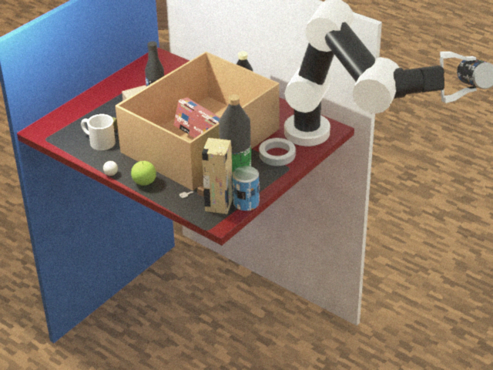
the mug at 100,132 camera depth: 3.13 m.
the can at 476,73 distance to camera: 2.82 m.
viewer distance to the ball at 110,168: 3.04 m.
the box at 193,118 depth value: 3.12 m.
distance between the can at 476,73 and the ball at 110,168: 1.08 m.
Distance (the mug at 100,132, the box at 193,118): 0.29 m.
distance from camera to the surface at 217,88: 3.34 m.
